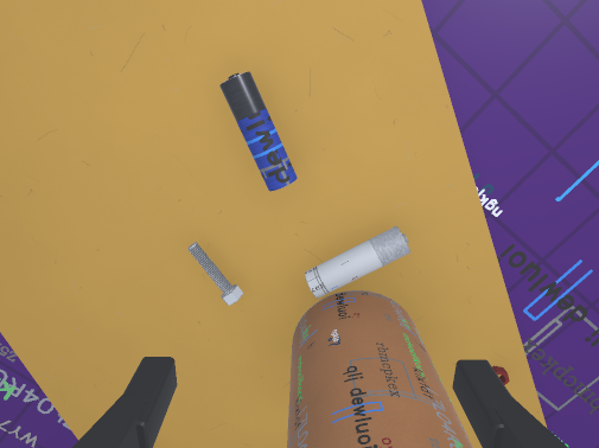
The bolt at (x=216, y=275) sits 20.3 centimeters from the camera.
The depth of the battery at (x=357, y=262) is 19.3 centimeters.
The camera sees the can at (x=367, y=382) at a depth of 14.2 centimeters.
